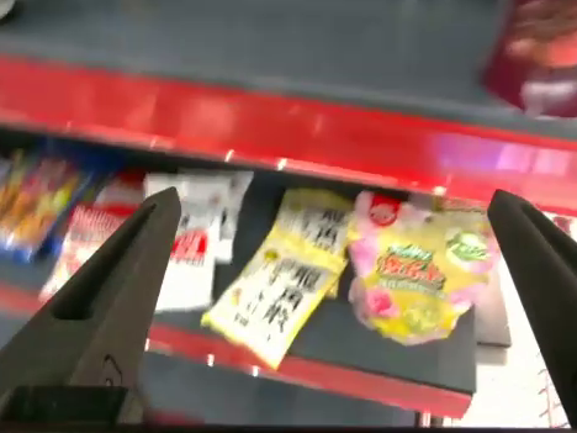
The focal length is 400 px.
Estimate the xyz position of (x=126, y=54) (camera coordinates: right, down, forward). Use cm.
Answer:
(-10.3, -10.3, 25.7)

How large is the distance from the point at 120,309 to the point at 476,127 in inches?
7.85

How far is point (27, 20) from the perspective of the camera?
0.956 ft

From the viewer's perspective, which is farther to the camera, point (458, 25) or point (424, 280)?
point (424, 280)

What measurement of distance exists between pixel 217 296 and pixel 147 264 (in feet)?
1.717

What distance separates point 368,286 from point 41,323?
478mm

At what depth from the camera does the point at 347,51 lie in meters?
0.254

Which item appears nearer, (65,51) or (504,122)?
(504,122)

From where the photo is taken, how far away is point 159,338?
0.602 meters

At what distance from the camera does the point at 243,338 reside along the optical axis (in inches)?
21.40

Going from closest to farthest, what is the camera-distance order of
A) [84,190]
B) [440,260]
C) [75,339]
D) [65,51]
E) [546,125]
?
[75,339] → [546,125] → [65,51] → [440,260] → [84,190]

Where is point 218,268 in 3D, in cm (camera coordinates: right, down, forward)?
(-11.0, 8.2, 64.1)

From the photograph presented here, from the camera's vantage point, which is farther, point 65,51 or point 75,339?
point 65,51

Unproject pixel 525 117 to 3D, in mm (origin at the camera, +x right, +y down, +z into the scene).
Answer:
(125, -52, 206)

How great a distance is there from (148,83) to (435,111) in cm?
17.3

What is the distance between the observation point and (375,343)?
1.828ft

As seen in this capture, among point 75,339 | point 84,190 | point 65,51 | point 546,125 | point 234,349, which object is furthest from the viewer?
point 84,190

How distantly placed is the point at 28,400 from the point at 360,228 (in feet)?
1.473

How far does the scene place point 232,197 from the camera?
69.2cm

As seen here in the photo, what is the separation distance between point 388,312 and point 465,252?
0.140 metres

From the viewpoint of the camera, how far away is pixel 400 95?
222 millimetres

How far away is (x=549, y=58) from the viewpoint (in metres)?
0.185

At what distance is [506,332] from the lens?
104.3 centimetres
